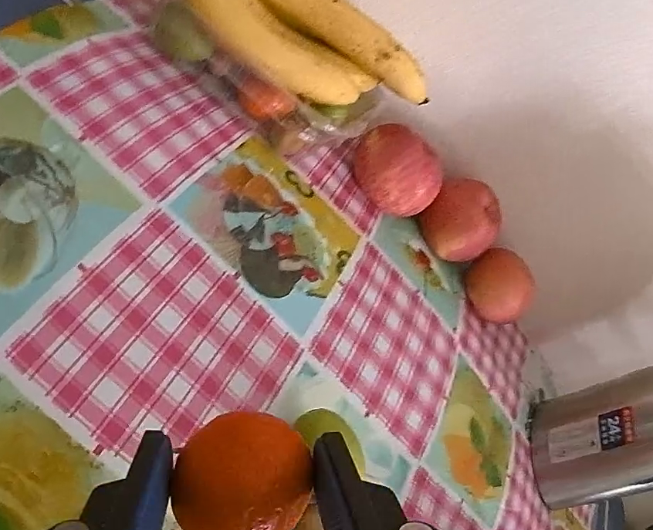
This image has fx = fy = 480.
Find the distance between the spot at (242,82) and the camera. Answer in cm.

About 32.4 cm.

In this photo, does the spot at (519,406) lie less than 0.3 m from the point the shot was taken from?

nope

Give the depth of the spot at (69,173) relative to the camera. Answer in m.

Close to 0.228 m.

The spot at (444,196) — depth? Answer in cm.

Maybe 42.2 cm.

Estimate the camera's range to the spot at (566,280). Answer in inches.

Somewhere near 18.8 in.

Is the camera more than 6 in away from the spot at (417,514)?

yep

